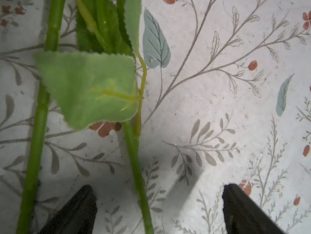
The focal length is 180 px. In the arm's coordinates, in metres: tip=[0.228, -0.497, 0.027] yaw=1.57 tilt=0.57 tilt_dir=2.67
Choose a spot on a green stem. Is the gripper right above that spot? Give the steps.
Green stem: pixel (139, 182)
Spot straight below the gripper: (152, 183)
Error right in the image ≈ -0.008 m
Error up in the image ≈ 0.002 m
Image right, in the arm's axes = (cos(yaw), sin(yaw)) = (cos(1.57), sin(1.57)) = (0.001, 1.000)
Image up, in the arm's axes = (-sin(yaw), cos(yaw)) = (-1.000, 0.001)
Move = error right * image right + error up * image up = -0.008 * (0.001, 1.000) + 0.002 * (-1.000, 0.001) = (-0.002, -0.008) m
Target = tip + move = (0.228, -0.497) + (-0.002, -0.008) = (0.226, -0.505) m
Length of the move = sqrt((-0.002)^2 + (-0.008)^2) = 0.008 m
Lined up (within 0.02 m)? 0.008 < 0.02, so yes
